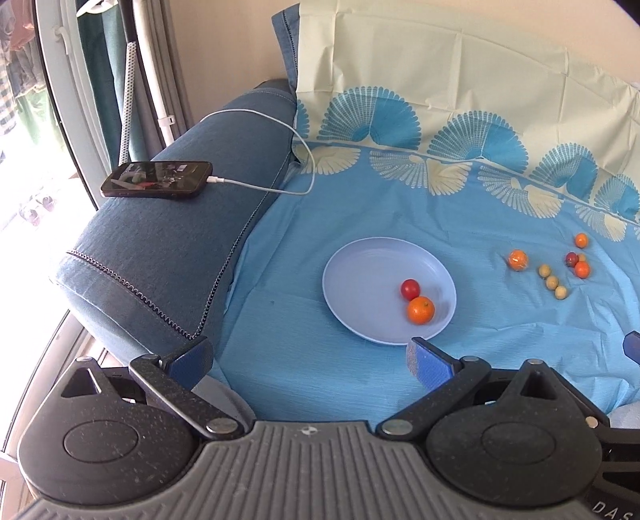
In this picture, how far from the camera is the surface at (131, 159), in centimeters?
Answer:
Approximately 74.5cm.
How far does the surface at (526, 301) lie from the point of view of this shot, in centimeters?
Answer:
Around 40.1cm.
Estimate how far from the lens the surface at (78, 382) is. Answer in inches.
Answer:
About 2.8in from the camera.
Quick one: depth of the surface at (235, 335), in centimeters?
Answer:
Maybe 38.2cm.
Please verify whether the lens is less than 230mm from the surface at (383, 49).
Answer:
no
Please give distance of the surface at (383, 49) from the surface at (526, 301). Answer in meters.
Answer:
Estimated: 0.615m.
